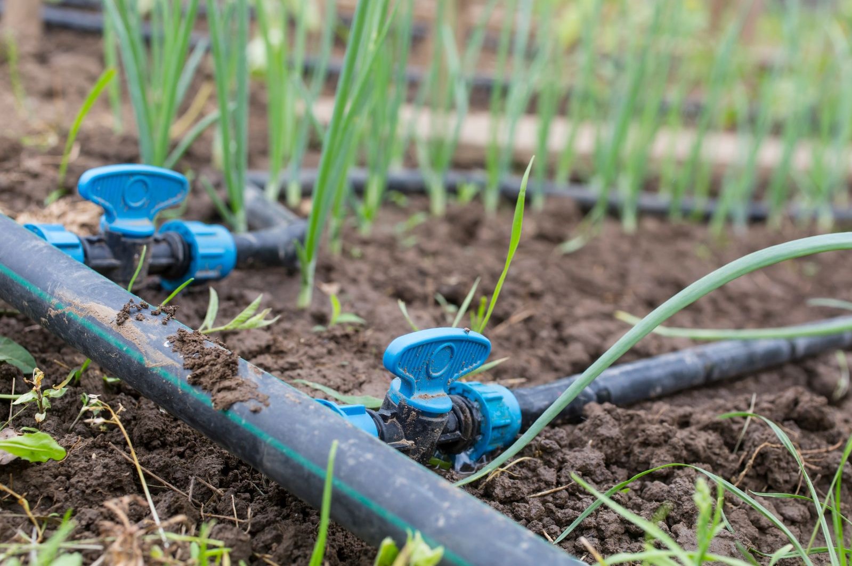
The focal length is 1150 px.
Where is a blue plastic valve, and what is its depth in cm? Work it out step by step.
Location: (132, 196)
Edges: (81, 196), (187, 193)
Size in pixels = √((187 - 81)² + (196 - 193)²) = 106 px
Actual size ≈ 3.4 cm
Depth = focal length × actual size / size in pixels = 1150 × 3.4 / 106 = 36.9 cm
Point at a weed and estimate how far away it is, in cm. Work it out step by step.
Location: (510, 254)
Edges: (479, 332), (533, 158)
Size in pixels = √((533 - 479)² + (332 - 158)²) = 182 px
Actual size ≈ 4.9 cm
Depth = focal length × actual size / size in pixels = 1150 × 4.9 / 182 = 31.0 cm
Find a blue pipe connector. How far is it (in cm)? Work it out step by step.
Location: (172, 238)
Edges: (29, 226), (302, 238)
Size in pixels = √((302 - 29)² + (238 - 226)²) = 273 px
Actual size ≈ 8.9 cm
Depth = focal length × actual size / size in pixels = 1150 × 8.9 / 273 = 37.5 cm
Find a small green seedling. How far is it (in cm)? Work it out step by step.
Location: (75, 129)
Edges: (46, 204), (109, 68)
Size in pixels = √((109 - 46)² + (204 - 68)²) = 150 px
Actual size ≈ 5.1 cm
Depth = focal length × actual size / size in pixels = 1150 × 5.1 / 150 = 39.1 cm
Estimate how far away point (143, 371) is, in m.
0.297
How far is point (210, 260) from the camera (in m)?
0.385
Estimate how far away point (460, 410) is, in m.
0.323
